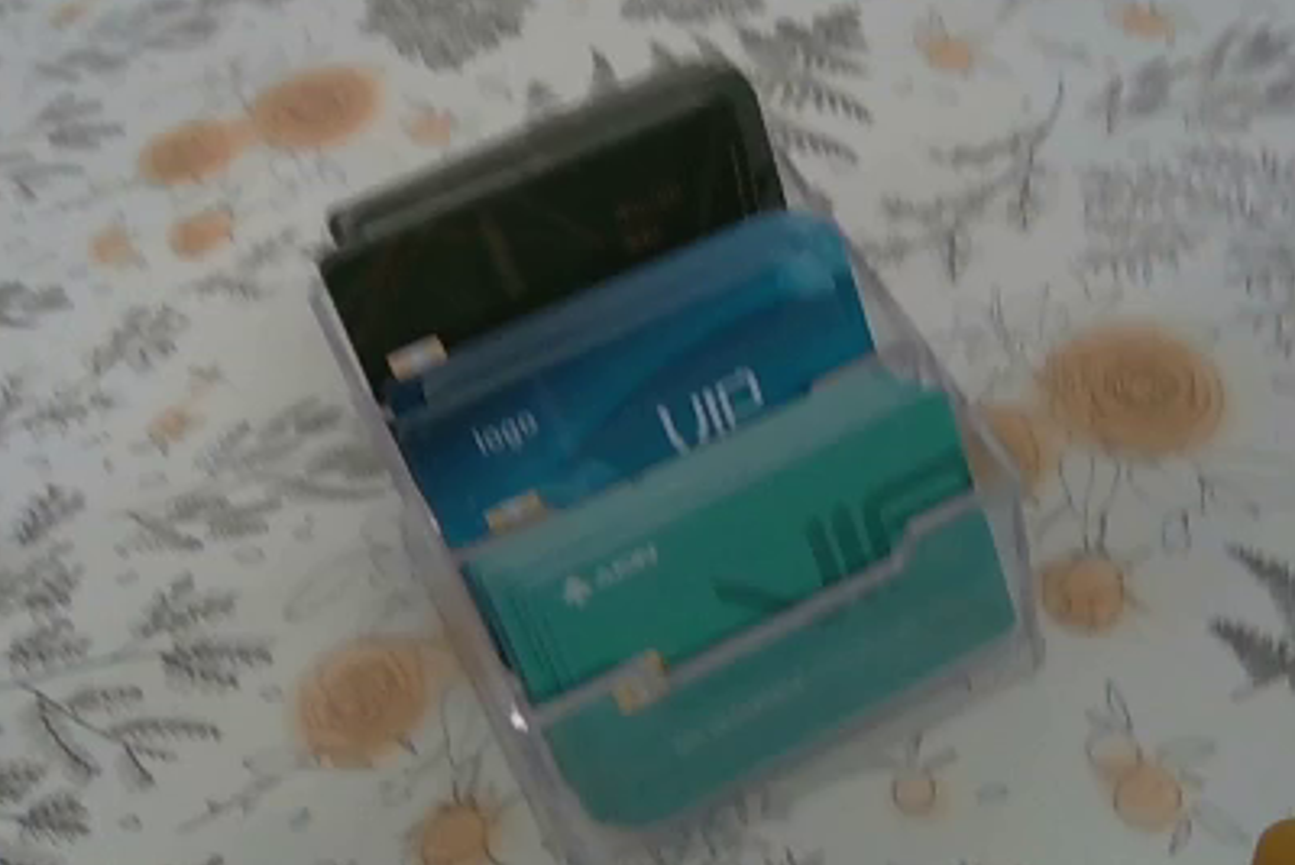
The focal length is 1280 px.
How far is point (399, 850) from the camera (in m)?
0.25
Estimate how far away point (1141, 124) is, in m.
0.35
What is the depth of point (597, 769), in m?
0.23
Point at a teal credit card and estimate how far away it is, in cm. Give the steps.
Position in the image: (752, 523)
Endpoints: (501, 642), (957, 426)
Apparent span = √((957 - 501)² + (642 - 426)²) = 505 px
Real span ≈ 9.4 cm
Distance from the camera = focal length · real span / apparent span = 1280 · 9.4 / 505 = 23.8 cm
